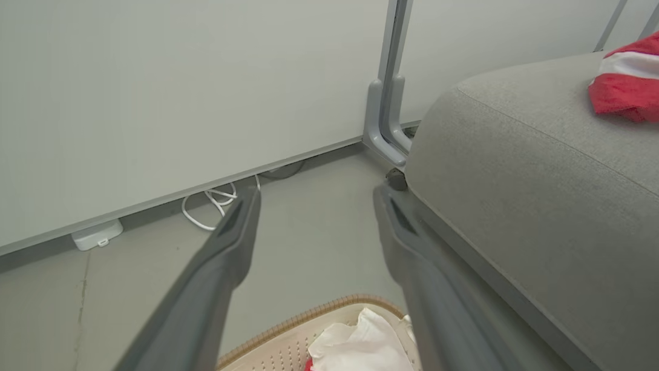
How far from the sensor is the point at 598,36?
1.17 metres

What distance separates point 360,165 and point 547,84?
502 millimetres

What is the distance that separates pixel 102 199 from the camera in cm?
58.2

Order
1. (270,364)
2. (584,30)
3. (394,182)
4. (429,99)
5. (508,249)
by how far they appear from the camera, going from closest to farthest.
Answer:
(270,364) < (508,249) < (394,182) < (429,99) < (584,30)

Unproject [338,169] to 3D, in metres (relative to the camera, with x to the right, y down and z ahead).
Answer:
(0.029, -0.047, 0.868)

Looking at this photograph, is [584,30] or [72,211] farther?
[584,30]

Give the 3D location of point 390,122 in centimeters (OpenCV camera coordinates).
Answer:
(18.2, -18.6, 87.5)

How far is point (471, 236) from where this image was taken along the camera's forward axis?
511 millimetres

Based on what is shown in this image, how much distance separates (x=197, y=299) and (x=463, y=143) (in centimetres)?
49.2

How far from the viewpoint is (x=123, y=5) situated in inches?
16.67

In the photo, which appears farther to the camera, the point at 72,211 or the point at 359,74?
the point at 359,74

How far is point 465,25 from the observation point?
2.633 ft

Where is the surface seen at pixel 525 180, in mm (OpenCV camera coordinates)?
(269, -6, 404)

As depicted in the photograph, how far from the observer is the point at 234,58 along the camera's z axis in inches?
21.78

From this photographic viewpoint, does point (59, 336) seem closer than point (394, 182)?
Yes

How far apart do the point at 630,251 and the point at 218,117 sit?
0.67 m

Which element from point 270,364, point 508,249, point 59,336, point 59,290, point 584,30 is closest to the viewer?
point 270,364

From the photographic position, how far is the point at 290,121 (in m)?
0.70

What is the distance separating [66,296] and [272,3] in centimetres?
68.3

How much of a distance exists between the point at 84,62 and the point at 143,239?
0.38 metres

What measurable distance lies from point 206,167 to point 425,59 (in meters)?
0.64

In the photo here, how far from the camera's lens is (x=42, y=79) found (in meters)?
0.42

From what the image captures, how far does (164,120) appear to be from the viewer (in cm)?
55.5
